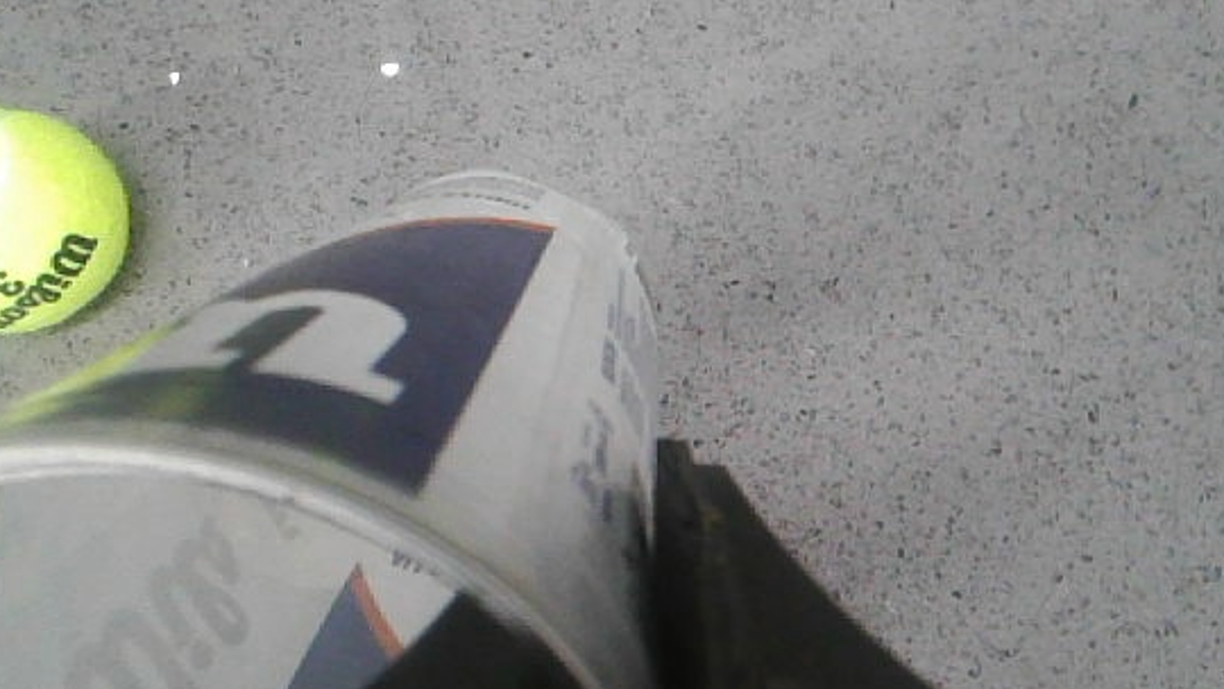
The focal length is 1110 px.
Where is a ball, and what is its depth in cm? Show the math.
Location: (10, 202)
Edge pixels: (12, 112), (12, 332)
Span in pixels = 332 - 112 = 220 px
True span ≈ 6.4 cm
Distance = focal length * true span / span in pixels = 1110 * 6.4 / 220 = 32.3 cm
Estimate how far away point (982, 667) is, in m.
0.328
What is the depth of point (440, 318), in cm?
12.1
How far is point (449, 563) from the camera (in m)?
0.083
